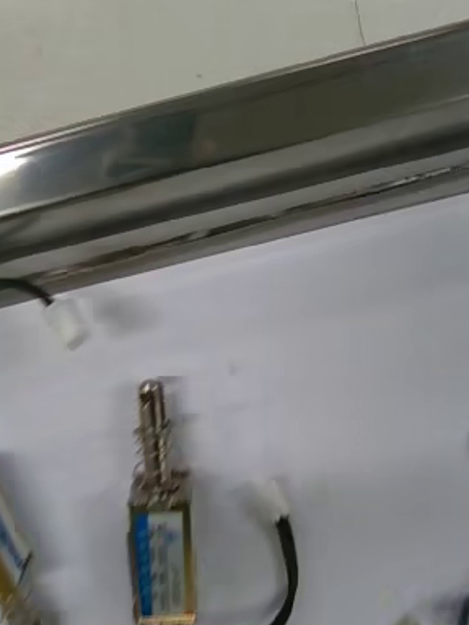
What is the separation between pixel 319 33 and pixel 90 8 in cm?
4.7

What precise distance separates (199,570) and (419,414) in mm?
64

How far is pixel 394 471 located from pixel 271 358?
1.59 inches

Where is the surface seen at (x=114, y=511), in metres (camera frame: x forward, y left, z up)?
(0.145, 0.028, -0.047)

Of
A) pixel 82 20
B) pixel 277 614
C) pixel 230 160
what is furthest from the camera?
pixel 277 614

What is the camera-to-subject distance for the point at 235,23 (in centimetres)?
13.6

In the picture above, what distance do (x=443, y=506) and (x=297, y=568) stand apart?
3.8cm

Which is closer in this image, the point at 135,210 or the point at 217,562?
the point at 135,210

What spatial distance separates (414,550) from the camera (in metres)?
0.15

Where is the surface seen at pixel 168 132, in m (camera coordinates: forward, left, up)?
(0.107, 0.011, 0.029)

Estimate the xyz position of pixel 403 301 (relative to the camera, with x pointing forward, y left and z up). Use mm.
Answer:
(147, -37, 2)

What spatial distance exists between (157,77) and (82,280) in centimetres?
4.5

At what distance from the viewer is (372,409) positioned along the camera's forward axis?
149mm

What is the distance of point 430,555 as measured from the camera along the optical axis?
0.509 feet

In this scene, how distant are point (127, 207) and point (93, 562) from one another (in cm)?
8.5

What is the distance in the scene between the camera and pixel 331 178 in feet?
0.43

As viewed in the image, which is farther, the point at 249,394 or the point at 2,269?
the point at 249,394

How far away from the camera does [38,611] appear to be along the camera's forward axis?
14.4 cm

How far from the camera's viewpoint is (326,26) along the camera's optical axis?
0.452 feet

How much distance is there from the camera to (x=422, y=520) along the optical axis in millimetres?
154

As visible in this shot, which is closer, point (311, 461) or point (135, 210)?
point (135, 210)

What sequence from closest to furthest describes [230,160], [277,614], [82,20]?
[230,160], [82,20], [277,614]

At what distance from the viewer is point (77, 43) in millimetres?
132
